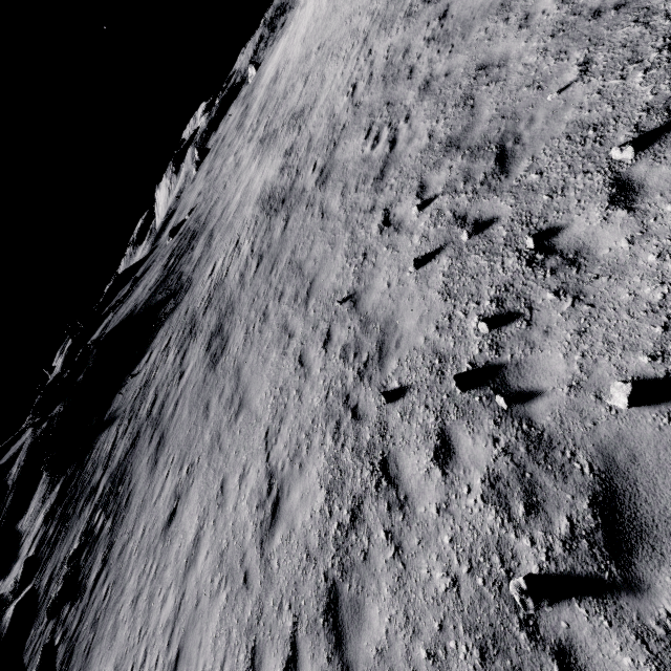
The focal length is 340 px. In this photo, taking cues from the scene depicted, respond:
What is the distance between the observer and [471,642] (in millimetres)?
3623

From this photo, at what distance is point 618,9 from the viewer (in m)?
5.55

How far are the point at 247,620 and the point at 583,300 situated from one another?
25.5 ft

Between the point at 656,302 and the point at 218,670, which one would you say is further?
the point at 218,670

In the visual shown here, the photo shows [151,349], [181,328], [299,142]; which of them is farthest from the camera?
[151,349]

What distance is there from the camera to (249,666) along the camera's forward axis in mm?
5816

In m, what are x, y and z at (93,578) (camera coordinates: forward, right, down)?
(13.47, -9.70, 9.74)

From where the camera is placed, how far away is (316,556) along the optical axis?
18.7 ft

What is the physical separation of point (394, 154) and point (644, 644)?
33.4 ft

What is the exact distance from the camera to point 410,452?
515 centimetres

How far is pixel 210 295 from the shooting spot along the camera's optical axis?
776 inches

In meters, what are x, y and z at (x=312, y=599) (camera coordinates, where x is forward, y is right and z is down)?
(5.40, -0.36, 4.25)

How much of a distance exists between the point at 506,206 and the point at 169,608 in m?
12.0

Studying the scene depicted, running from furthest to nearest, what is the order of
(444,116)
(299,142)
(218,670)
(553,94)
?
(299,142) > (444,116) > (218,670) > (553,94)

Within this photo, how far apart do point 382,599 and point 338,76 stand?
855 inches

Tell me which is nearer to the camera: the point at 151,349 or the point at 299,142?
the point at 299,142

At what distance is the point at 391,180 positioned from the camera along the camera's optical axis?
8.98 meters

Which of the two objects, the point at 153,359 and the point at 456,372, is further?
the point at 153,359

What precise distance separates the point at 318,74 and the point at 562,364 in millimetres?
25059

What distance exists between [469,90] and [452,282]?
5.32 meters

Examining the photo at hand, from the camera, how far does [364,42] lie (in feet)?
53.5

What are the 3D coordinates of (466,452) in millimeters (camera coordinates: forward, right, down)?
(4508, 1754, 1571)

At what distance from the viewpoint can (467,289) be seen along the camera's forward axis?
561 centimetres
